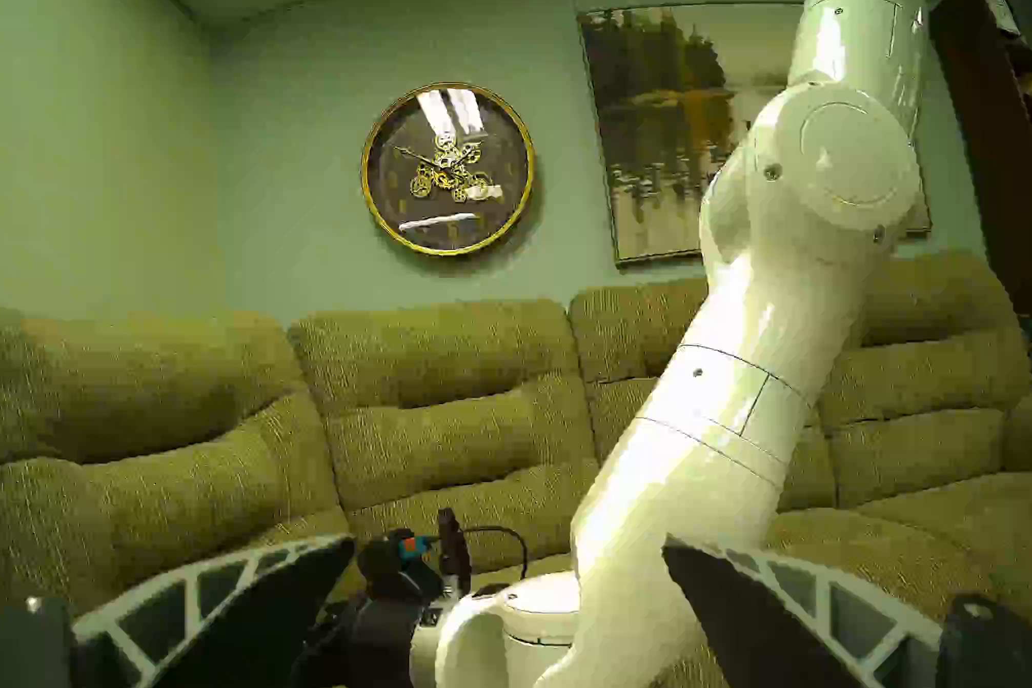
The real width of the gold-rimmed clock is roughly 0.59 m.
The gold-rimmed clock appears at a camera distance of 1.66 m.
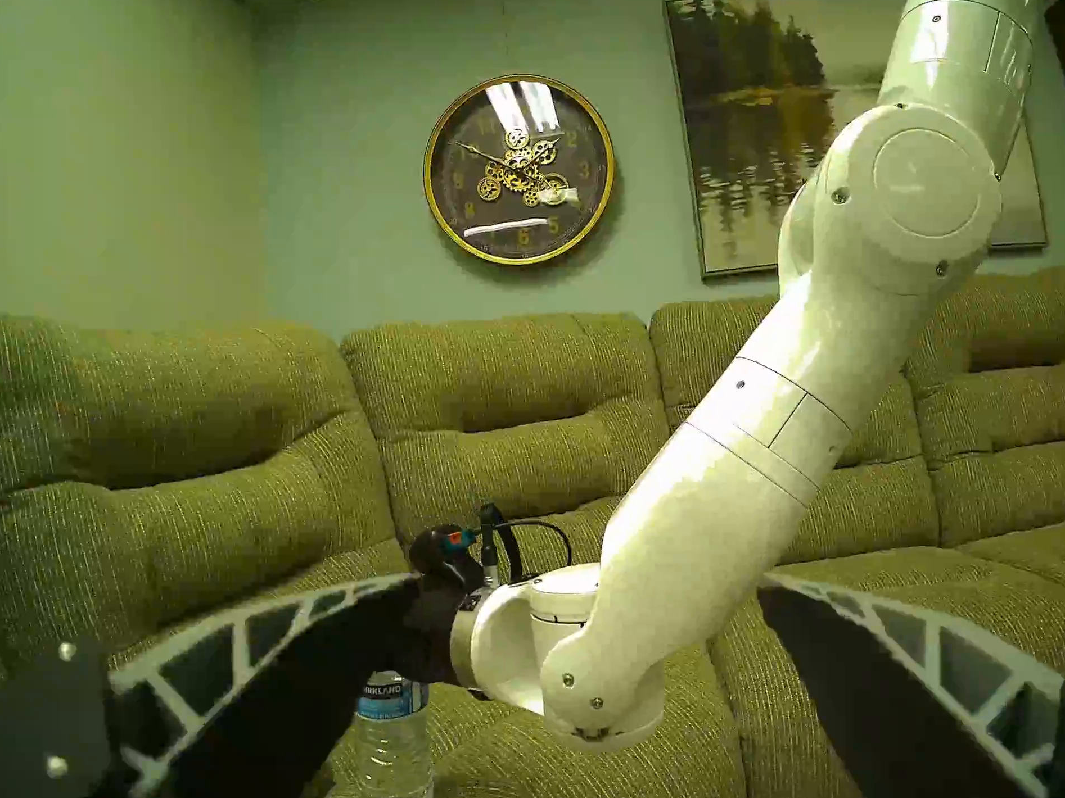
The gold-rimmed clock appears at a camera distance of 1.66 m.
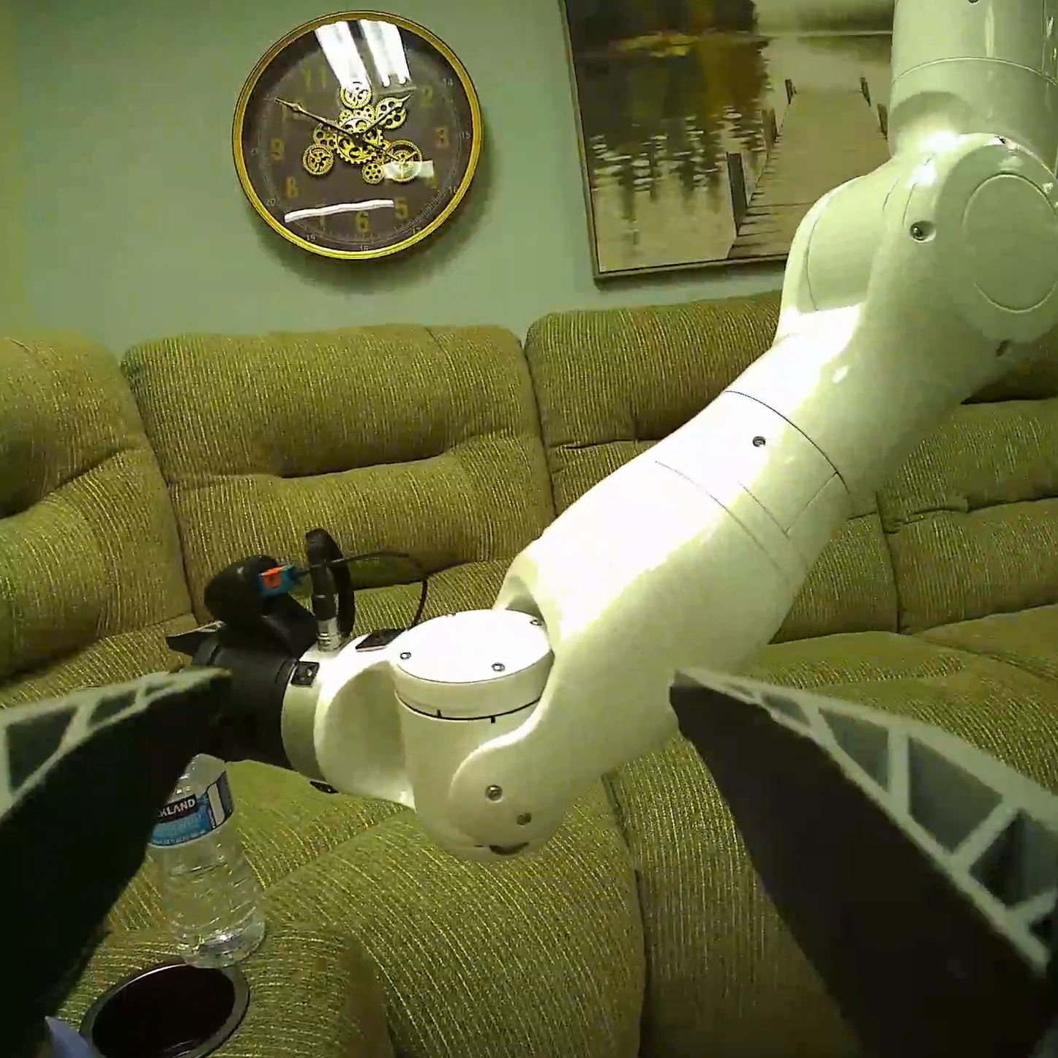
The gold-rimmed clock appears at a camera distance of 1.64 m.
